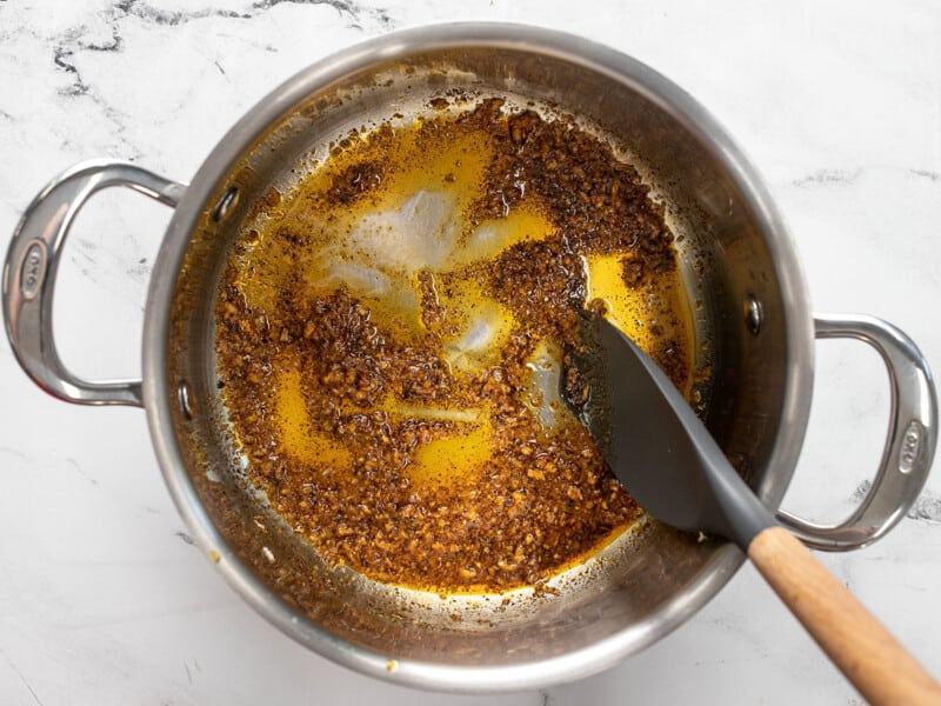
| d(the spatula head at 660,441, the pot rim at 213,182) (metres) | 0.200 |
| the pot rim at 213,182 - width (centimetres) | 25.4 |
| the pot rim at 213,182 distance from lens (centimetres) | 47.0 |
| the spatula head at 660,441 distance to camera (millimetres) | 494 |
